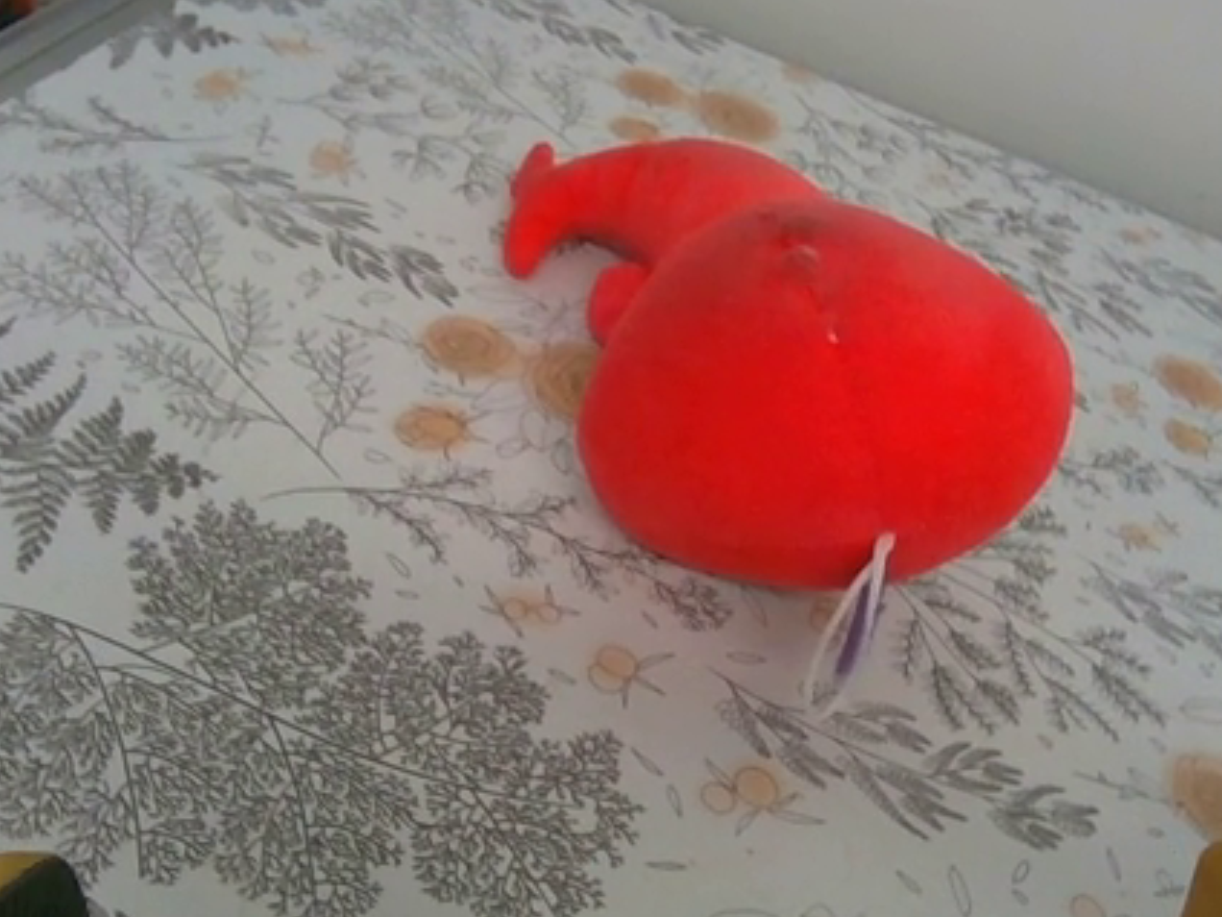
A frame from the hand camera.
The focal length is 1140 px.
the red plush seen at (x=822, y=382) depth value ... 10.3 inches.
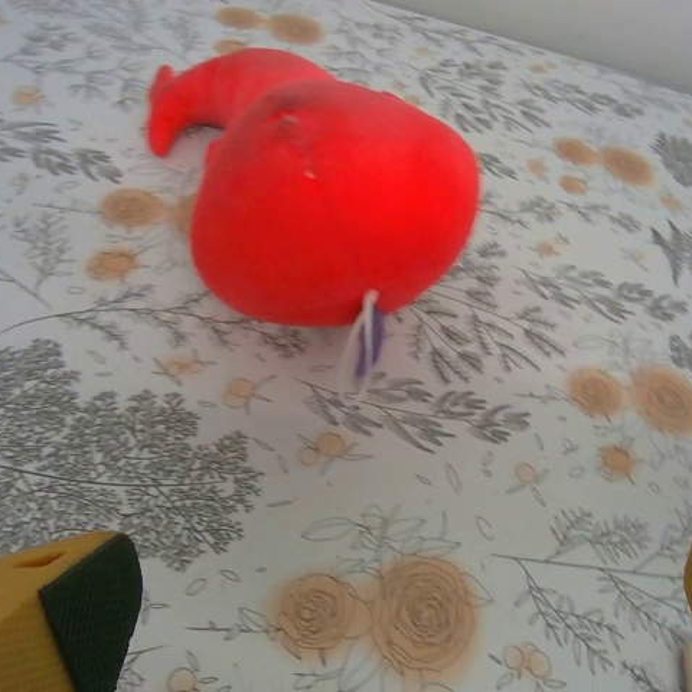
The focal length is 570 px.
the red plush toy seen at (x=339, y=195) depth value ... 8.0 inches.
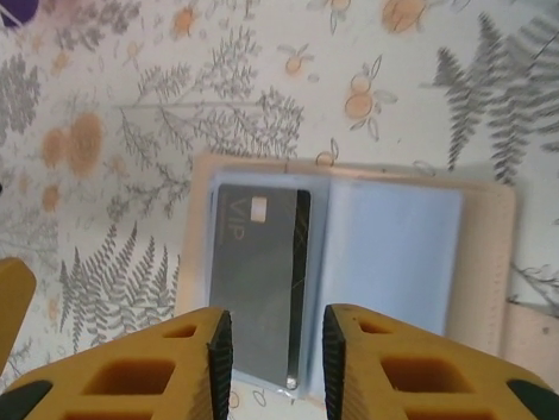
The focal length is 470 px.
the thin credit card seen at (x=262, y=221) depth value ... 8.6 inches.
